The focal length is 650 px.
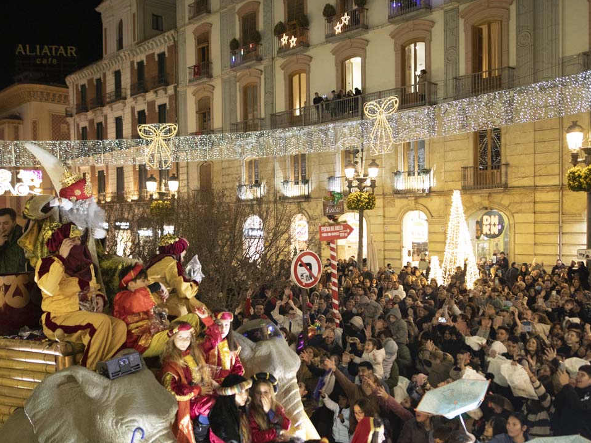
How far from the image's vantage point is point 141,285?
527cm

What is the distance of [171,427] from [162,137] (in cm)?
1551

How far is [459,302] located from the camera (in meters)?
13.1

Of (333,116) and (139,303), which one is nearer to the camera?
(139,303)

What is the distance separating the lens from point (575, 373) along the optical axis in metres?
6.91

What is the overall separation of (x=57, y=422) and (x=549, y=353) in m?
5.72

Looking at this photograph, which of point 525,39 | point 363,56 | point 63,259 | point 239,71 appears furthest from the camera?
point 239,71

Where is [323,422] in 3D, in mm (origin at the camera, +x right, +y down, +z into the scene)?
(327, 2312, 7361)

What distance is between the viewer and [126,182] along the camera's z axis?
40.7 meters

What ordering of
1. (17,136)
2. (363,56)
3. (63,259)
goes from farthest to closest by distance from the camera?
(17,136), (363,56), (63,259)

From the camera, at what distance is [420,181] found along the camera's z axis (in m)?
25.4

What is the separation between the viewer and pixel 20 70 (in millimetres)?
55053

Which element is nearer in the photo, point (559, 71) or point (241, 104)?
point (559, 71)

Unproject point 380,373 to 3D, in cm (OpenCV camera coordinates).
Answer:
(106, 190, 801)

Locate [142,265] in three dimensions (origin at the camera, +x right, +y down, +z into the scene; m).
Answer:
(-1.38, 0.40, 5.91)

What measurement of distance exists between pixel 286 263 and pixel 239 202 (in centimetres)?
221

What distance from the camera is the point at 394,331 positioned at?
32.4ft

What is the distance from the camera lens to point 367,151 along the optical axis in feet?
86.9

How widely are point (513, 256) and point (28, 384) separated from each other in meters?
20.1

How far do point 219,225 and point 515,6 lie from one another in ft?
43.3

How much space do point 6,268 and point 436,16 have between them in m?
22.1

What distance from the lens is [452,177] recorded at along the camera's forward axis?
2428 cm

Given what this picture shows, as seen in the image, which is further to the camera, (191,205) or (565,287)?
(191,205)
